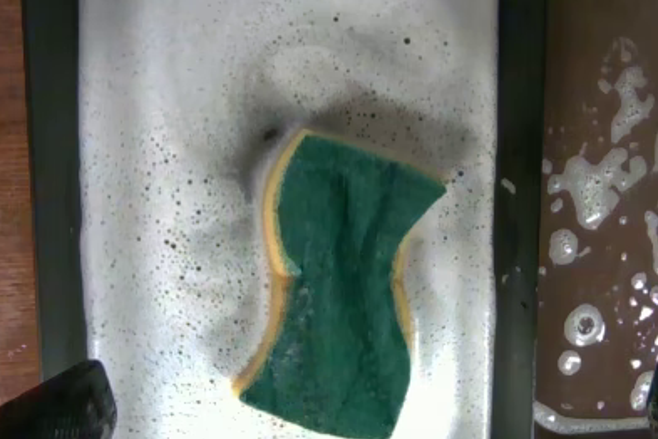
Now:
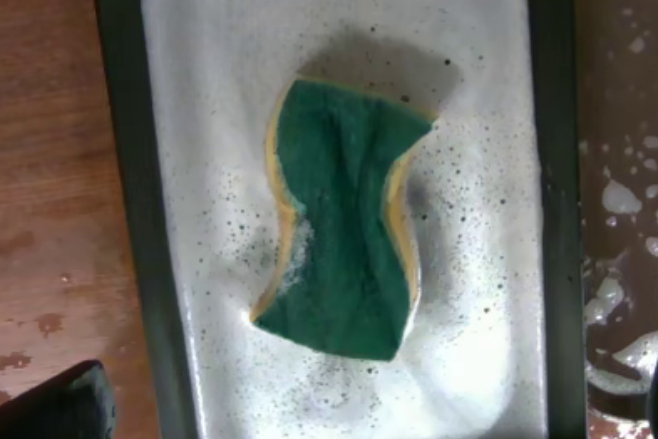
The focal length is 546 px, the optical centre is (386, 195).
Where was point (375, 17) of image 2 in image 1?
[338, 9]
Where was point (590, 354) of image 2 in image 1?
[537, 392]
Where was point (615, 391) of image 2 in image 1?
[561, 431]
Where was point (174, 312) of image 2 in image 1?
[77, 314]
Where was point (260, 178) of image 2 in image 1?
[193, 169]
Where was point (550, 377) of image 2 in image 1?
[493, 415]
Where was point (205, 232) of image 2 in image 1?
[123, 224]
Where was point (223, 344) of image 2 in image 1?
[131, 355]
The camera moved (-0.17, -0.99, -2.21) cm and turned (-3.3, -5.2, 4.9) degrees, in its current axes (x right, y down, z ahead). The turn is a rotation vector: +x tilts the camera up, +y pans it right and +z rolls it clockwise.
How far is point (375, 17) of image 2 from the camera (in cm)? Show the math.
Same point in image 1: (338, 9)
Lens distortion: small
Without the rotation = (338, 9) rotated by (3.3, 5.2, -4.9) degrees = (370, -23)
Parallax in y = -23 - 17 = -40 px
Pixels from centre = -23 - 195 = -218 px
Depth = (focal length * move down - pixels from centre * move ahead) / parallax = (546 * (-0.99) - (-218) * (-2.21)) / (-40) = (-540.54 - 481.78) / (-40) = -1022.32 / (-40) = 25.6 cm
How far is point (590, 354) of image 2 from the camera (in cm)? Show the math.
Same point in image 1: (537, 392)
Lens distortion: small
Without the rotation = (537, 392) rotated by (3.3, 5.2, -4.9) degrees = (604, 347)
Parallax in x = 604 - 590 = 14 px
Pixels from centre = 604 - 386 = 218 px
Depth = (focal length * move right - pixels from centre * move ahead) / parallax = (546 * (-0.17) - 218 * (-2.21)) / 14 = (-92.82 - (-481.78)) / 14 = 388.96 / 14 = 27.8 cm
